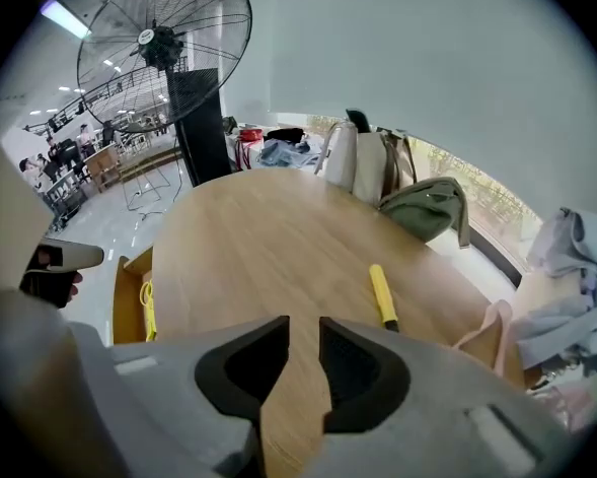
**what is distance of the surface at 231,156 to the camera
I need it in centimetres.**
150.7cm

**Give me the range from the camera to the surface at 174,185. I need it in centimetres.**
148.5cm

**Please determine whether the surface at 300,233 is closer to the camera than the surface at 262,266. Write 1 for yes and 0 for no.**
0

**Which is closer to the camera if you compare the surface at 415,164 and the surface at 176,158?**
the surface at 415,164

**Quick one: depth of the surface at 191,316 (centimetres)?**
17.8cm

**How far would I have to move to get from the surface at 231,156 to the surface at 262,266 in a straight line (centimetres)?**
172.3cm

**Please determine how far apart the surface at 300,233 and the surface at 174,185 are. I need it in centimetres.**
199.1cm

